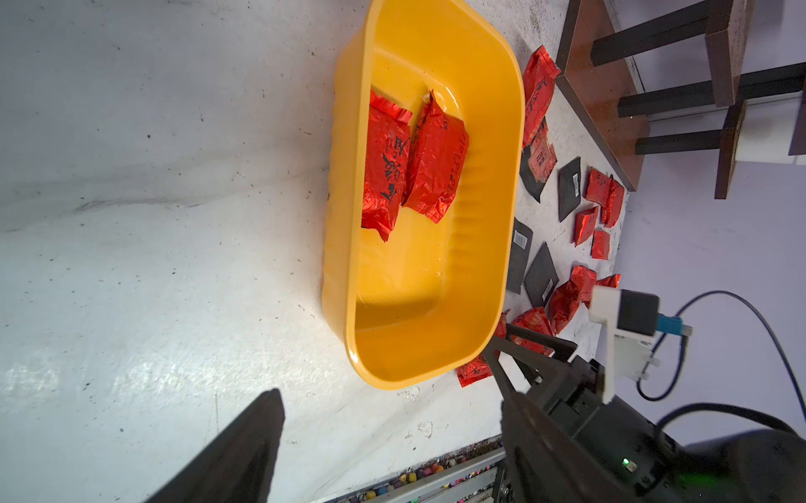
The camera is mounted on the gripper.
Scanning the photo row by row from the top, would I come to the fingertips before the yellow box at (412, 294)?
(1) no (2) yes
(1)
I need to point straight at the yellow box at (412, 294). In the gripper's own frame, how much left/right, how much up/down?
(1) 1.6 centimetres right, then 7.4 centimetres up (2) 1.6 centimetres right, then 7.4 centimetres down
(2)
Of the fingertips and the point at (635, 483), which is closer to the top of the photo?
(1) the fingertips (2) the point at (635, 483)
(1)
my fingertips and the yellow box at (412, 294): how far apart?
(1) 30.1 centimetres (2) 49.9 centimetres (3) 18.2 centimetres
(3)
